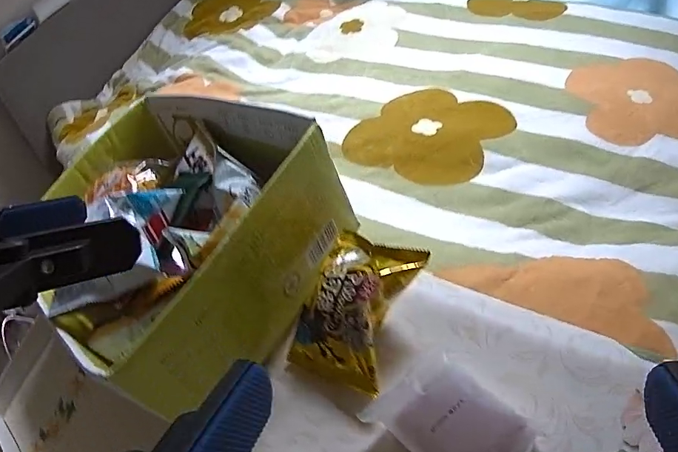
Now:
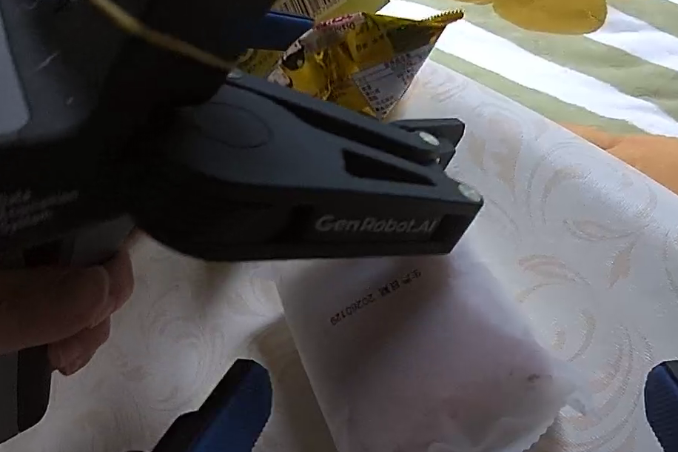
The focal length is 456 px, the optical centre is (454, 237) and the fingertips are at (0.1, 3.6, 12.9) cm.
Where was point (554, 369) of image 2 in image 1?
[527, 422]
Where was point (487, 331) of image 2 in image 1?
[497, 413]
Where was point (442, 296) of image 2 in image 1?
[475, 406]
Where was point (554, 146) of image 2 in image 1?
[493, 314]
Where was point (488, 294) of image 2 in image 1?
[492, 400]
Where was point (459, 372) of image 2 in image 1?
[494, 432]
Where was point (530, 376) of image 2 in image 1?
[520, 427]
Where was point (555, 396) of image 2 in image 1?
[531, 433]
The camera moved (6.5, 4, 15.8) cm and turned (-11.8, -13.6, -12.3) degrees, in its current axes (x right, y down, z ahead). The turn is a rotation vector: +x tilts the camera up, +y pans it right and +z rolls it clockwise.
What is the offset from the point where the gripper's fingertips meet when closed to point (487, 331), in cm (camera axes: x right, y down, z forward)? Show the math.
In image 1: (497, 413)
Lens distortion: small
Without the rotation = (497, 413) rotated by (11.8, 13.6, 12.3) degrees = (576, 333)
Parallax in x = 576 - 487 = 89 px
Pixels from centre = 576 - 454 = 122 px
Depth = (focal length * move right - pixels from centre * move ahead) / parallax = (456 * 6.5 - 122 * 15.8) / 89 = (2964 - 1927.6) / 89 = 1036.4 / 89 = 11.6 cm
Right of the camera = (x - centre x) * depth / focal length = (487 - 454) * 11.6 / 456 = 0.8 cm
Down from the camera = (y - centre y) * depth / focal length = (331 - 237) * 11.6 / 456 = 2.4 cm
From the fingertips = (right, down, depth) - fingertips = (0.8, 2.4, 11.6) - (0.1, 3.6, 12.9) = (0.7, -1.2, -1.3) cm
Would the fingertips close on that exact spot? maybe
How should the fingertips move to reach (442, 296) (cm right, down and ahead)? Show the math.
In image 1: (475, 406)
Lens distortion: small
Without the rotation = (475, 406) rotated by (11.8, 13.6, 12.3) degrees = (556, 321)
Parallax in x = 556 - 442 = 114 px
Pixels from centre = 556 - 454 = 102 px
Depth = (focal length * move right - pixels from centre * move ahead) / parallax = (456 * 6.5 - 102 * 15.8) / 114 = (2964 - 1611.6) / 114 = 1352.4 / 114 = 11.9 cm
Right of the camera = (x - centre x) * depth / focal length = (442 - 454) * 11.9 / 456 = -0.3 cm
Down from the camera = (y - centre y) * depth / focal length = (296 - 237) * 11.9 / 456 = 1.5 cm
From the fingertips = (right, down, depth) - fingertips = (-0.3, 1.5, 11.9) - (0.1, 3.6, 12.9) = (-0.4, -2.1, -1.0) cm
Would the fingertips close on that exact spot? no
